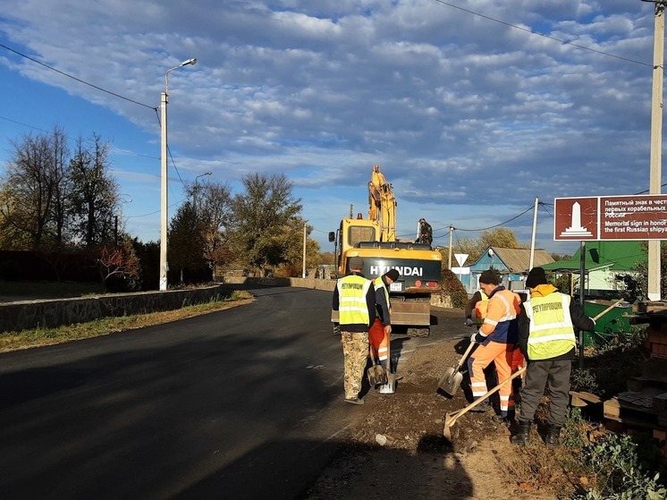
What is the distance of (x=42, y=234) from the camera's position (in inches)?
1273

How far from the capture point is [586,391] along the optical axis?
6.68m

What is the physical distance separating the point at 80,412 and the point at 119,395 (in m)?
0.86

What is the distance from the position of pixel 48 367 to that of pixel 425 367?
6469 millimetres

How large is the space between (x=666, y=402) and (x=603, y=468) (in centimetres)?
75

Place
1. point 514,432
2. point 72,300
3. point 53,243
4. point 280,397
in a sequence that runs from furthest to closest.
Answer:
point 53,243, point 72,300, point 280,397, point 514,432

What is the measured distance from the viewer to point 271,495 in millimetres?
4168

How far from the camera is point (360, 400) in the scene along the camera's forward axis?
7141 mm

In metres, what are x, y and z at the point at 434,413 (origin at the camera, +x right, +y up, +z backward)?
(1.21, -1.96, -6.43)

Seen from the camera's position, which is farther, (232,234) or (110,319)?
(232,234)

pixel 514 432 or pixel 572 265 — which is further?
pixel 572 265

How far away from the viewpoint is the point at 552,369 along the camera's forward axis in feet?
17.9

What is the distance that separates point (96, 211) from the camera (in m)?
31.7

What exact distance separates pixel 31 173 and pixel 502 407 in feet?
108

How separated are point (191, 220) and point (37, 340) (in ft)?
58.2

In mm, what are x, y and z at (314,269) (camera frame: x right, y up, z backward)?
(-2644, -2705, -73688)

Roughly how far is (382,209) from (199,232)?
48.8 feet

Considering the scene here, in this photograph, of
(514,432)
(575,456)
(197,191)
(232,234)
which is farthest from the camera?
(232,234)

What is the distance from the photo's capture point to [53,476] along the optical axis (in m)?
4.36

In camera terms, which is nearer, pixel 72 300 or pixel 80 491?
pixel 80 491

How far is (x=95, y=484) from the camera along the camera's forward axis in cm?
424

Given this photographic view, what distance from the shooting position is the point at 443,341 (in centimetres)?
1350

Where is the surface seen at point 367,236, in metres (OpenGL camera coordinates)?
(1.01, 0.39, -15.75)
